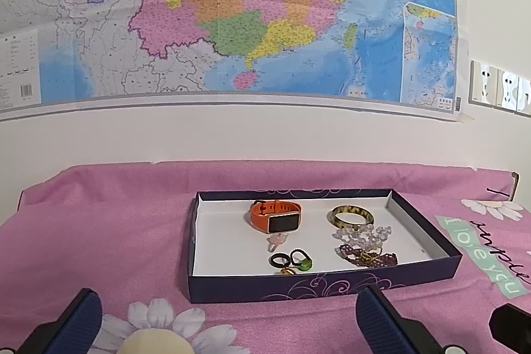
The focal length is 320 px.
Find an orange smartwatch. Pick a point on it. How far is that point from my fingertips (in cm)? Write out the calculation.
Where the fingertips would meet: pixel (226, 282), depth ≈ 13.1 cm
Orange smartwatch: pixel (272, 217), depth ≈ 37.7 cm
Forward = object depth − fingertip depth = 37.7 − 13.1 = 24.6 cm
Right of the fingertips ≈ 5.4 cm
Down from the fingertips ≈ -1.4 cm
Distance = √(forward² + right² + down²) = √(24.6² + 5.4² + (-1.4)²) = 25.2 cm
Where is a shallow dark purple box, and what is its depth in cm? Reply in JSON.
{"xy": [312, 284], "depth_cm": 27.3}
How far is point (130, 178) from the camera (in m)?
0.505
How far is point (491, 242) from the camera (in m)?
0.338
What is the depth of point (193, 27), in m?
0.435
